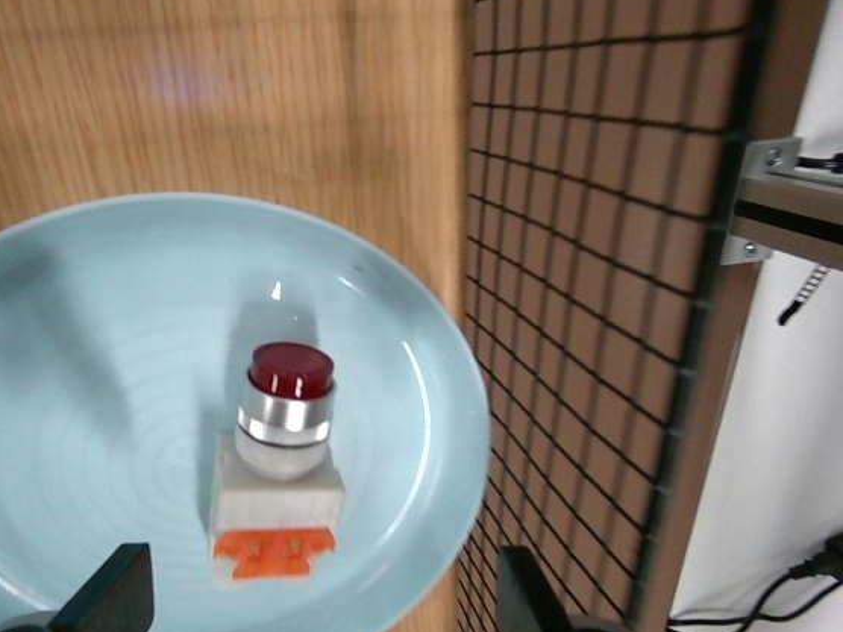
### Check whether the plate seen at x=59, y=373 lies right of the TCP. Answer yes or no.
No

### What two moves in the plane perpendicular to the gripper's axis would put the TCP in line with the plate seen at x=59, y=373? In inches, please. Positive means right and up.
[-3.0, 2.2]

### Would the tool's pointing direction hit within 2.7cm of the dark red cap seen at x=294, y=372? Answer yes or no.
No

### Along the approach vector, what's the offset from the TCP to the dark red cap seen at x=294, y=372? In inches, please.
0.2

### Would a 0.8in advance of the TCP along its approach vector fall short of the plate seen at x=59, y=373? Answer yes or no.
No

